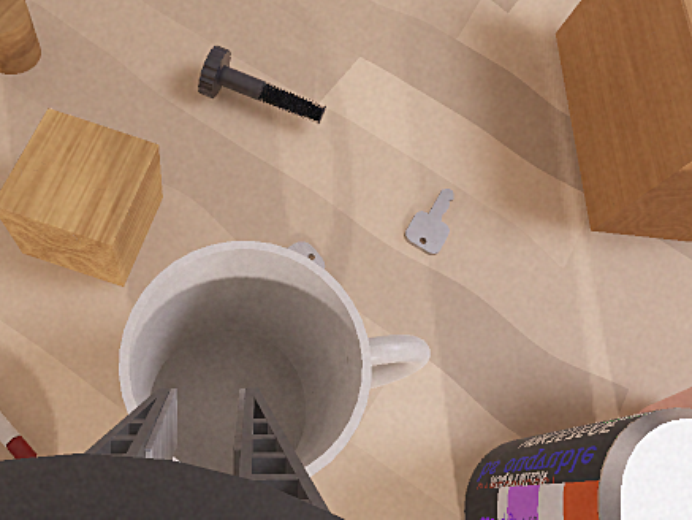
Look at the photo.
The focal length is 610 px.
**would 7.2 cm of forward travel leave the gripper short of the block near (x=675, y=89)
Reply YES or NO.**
YES

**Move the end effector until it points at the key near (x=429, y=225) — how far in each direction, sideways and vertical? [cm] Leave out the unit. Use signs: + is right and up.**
(10.7, 3.3)

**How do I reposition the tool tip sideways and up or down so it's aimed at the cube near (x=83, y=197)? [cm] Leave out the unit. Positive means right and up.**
(-6.4, 5.0)

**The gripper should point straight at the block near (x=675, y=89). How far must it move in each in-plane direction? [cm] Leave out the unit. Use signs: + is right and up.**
(21.6, 10.2)

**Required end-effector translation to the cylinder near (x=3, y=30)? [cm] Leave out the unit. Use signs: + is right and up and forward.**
(-12.2, 13.6, 18.7)

